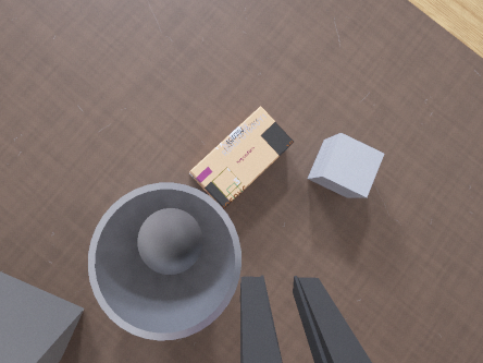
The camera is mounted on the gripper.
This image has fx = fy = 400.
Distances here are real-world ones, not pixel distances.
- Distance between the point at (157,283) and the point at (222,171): 76 mm
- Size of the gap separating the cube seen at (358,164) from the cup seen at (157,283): 72 mm
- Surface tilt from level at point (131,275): 83 deg
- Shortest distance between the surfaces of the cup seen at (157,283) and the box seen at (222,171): 12 mm
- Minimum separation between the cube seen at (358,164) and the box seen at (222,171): 22 mm
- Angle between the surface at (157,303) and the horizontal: 83 deg
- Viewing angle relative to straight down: 9 deg
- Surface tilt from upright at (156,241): 90 deg
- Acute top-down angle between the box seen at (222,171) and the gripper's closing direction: 44 deg
